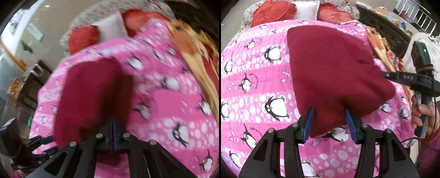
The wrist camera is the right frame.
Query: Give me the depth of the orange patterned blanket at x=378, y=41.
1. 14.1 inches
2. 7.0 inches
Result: 1. 14.1 inches
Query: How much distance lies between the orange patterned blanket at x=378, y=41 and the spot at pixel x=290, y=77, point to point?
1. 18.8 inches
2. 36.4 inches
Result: 1. 18.8 inches
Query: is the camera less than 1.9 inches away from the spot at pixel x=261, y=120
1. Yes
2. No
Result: 2. No
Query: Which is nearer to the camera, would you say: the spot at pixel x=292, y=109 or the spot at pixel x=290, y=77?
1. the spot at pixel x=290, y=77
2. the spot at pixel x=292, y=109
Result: 2. the spot at pixel x=292, y=109
